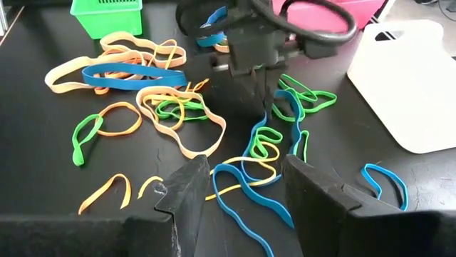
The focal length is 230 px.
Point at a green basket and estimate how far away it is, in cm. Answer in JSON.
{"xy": [107, 16], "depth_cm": 39.0}
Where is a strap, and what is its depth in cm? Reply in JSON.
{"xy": [92, 198], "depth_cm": 25.1}
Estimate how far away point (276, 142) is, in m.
0.311
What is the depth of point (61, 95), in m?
0.343
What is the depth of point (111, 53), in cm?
39.6
